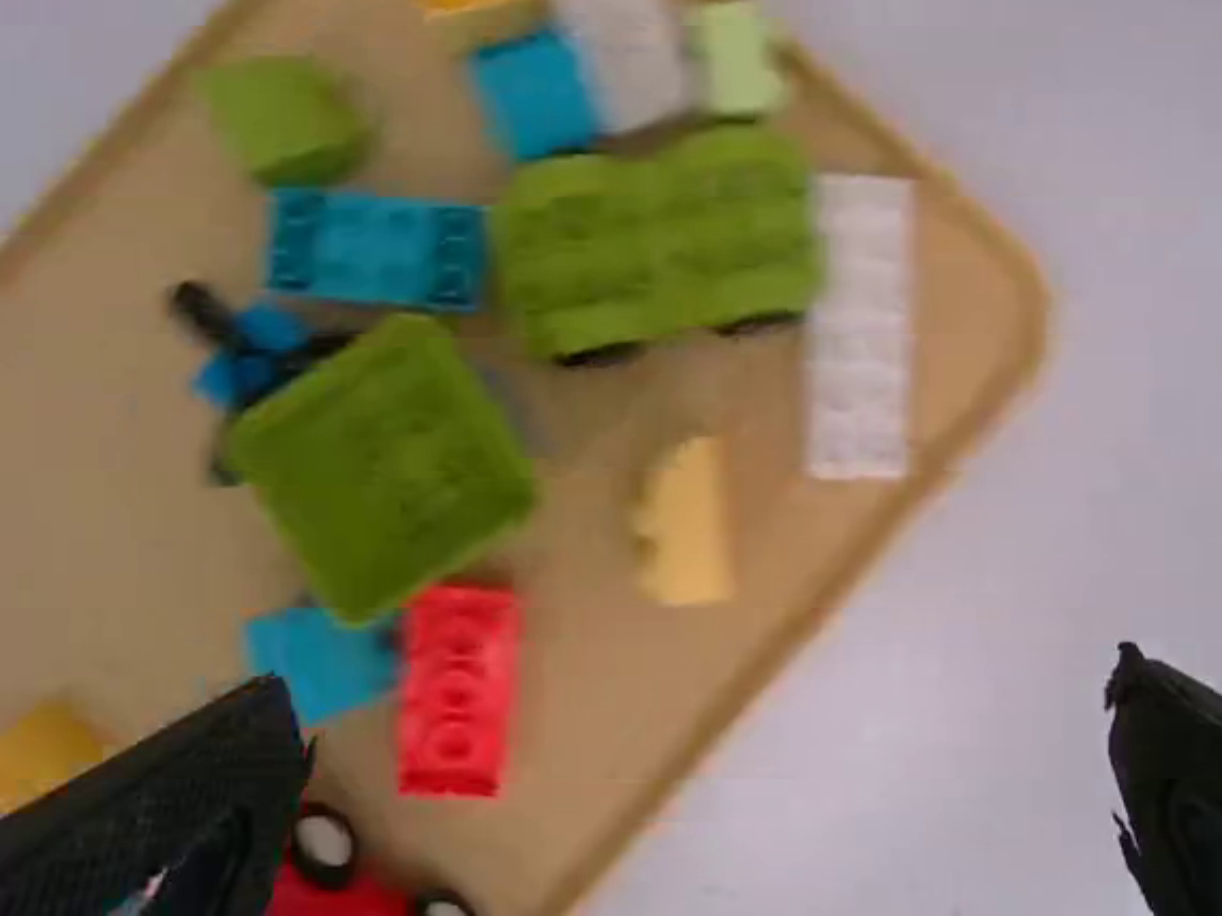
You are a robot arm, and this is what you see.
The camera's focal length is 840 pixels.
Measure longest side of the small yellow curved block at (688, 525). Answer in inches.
approx. 1.8 inches
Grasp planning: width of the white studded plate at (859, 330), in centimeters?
approx. 3.4 centimeters
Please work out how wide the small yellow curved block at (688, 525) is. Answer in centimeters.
approx. 2.7 centimeters
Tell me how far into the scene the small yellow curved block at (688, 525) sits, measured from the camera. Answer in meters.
approx. 0.241 meters
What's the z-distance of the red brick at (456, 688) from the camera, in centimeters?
approx. 25.5 centimeters
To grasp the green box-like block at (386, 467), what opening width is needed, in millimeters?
approx. 67 millimeters
